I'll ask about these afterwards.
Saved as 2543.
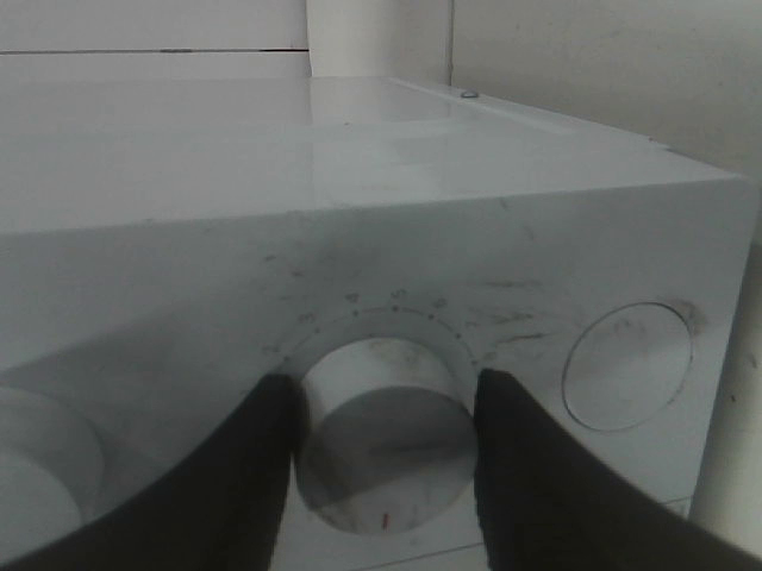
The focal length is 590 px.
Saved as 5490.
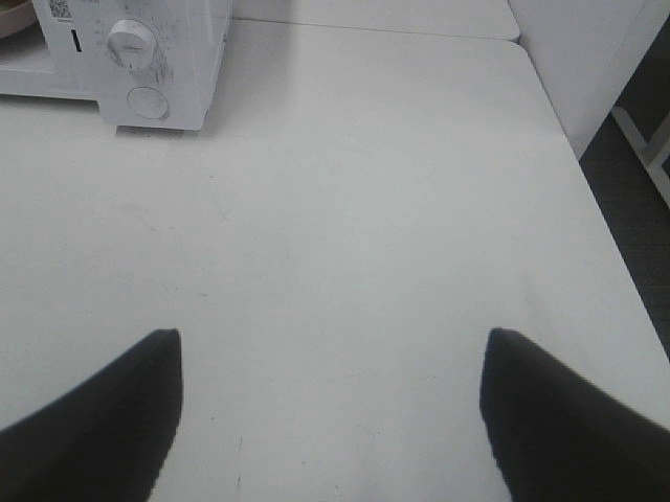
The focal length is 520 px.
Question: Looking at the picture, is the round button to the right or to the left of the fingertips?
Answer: left

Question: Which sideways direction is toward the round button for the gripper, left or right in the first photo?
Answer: right

